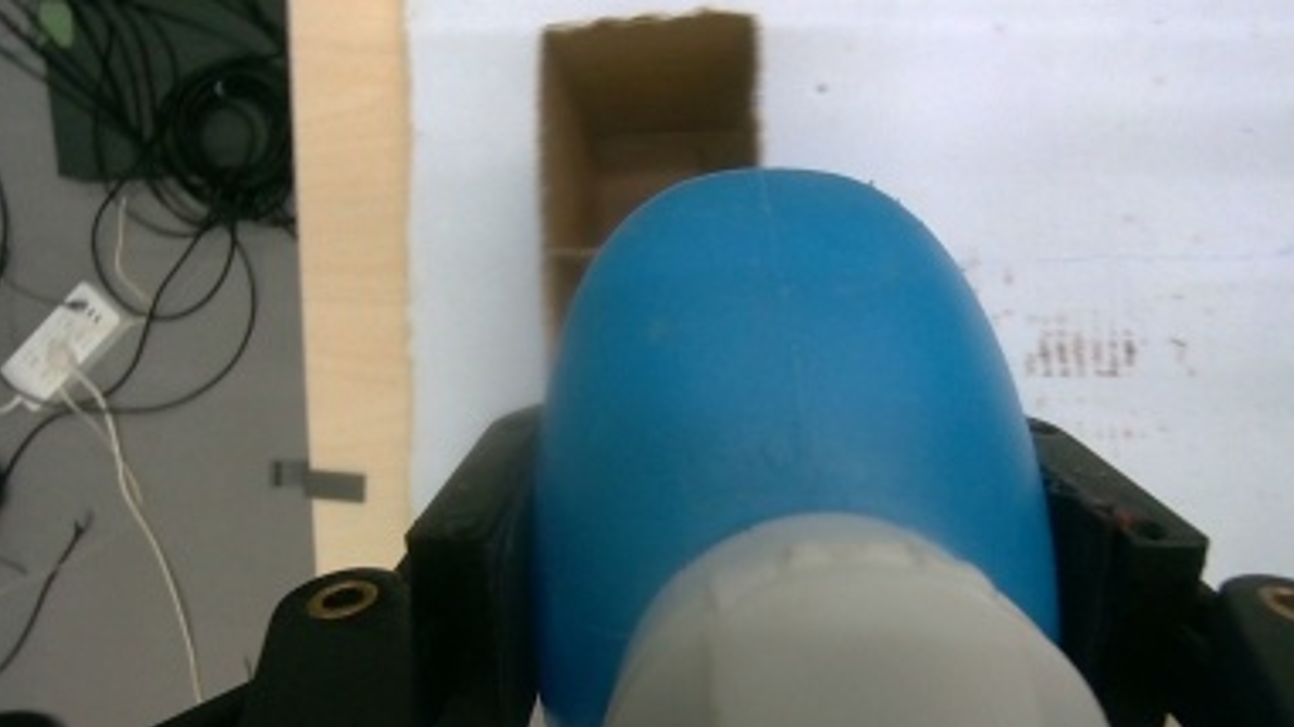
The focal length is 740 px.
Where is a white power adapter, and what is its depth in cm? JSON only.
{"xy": [62, 348], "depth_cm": 129.7}
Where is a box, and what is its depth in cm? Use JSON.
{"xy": [647, 117], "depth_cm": 45.9}
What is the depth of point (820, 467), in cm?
7.2
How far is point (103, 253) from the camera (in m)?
1.281
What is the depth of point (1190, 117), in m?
0.485
